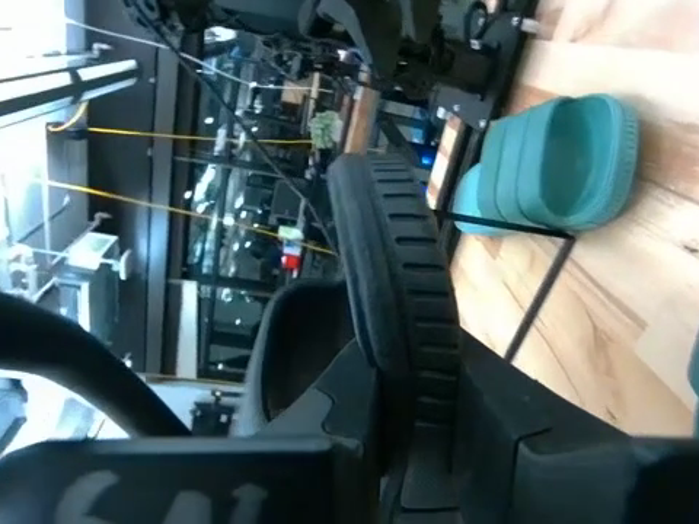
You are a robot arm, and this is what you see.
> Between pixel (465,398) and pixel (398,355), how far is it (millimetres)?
14
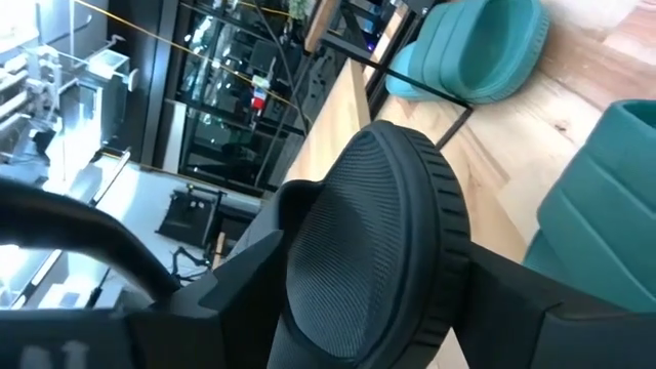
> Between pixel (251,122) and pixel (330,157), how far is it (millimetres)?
4213
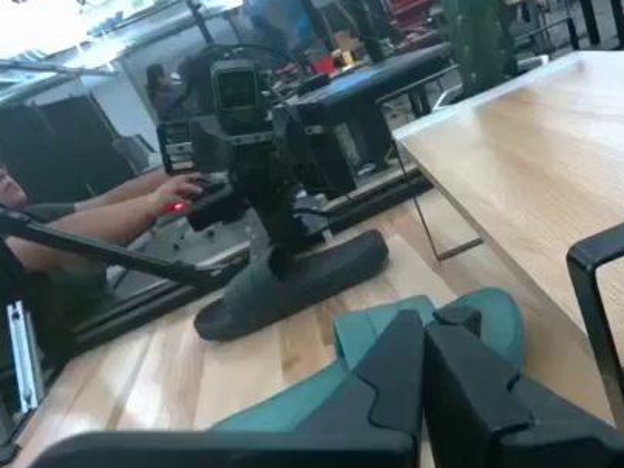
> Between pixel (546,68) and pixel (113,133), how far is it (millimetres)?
3859
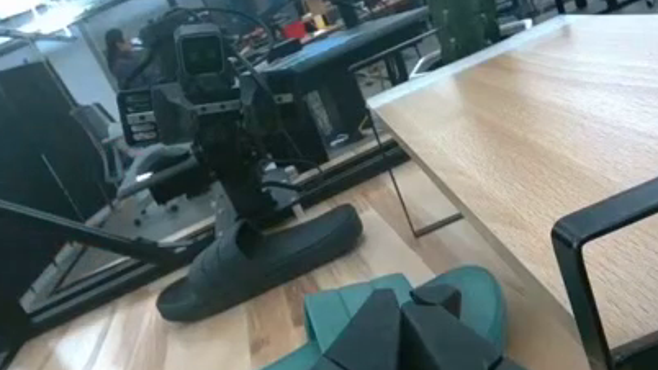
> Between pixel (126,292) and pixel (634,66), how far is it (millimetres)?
673
